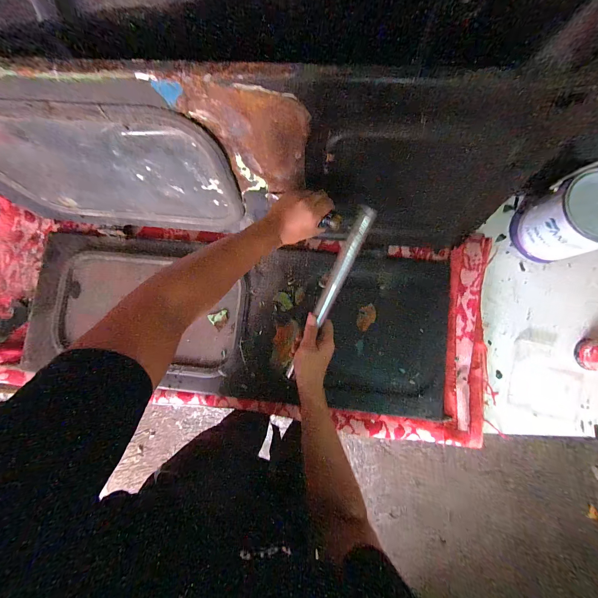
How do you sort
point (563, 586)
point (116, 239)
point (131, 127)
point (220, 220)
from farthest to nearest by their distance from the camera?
1. point (563, 586)
2. point (116, 239)
3. point (220, 220)
4. point (131, 127)

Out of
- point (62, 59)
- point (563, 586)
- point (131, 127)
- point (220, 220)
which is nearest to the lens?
point (62, 59)

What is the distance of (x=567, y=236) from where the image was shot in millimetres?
529

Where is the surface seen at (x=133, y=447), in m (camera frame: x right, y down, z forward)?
(-0.756, 0.680, 1.254)

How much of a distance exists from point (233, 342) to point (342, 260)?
0.332 m

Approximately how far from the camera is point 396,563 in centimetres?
117.4

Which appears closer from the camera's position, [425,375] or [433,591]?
[425,375]

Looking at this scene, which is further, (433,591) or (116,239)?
(433,591)

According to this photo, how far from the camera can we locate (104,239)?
2.219 ft

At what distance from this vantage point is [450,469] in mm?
1215

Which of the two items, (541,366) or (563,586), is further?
(563,586)

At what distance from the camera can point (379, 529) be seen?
1.182 meters

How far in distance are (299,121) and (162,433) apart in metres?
1.441

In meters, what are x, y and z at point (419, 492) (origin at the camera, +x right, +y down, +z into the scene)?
(0.528, 0.845, 1.200)

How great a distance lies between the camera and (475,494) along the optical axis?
3.983 ft

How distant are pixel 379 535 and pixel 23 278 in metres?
1.567

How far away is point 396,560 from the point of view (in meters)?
1.171

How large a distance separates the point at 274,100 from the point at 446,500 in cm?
158.8

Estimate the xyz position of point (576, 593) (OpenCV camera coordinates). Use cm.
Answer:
(111.6, 118.3, 110.3)

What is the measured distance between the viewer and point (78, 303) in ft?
2.196

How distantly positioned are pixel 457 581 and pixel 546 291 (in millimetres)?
1334

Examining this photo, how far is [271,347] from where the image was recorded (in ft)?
2.102

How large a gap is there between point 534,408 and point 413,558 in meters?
1.022
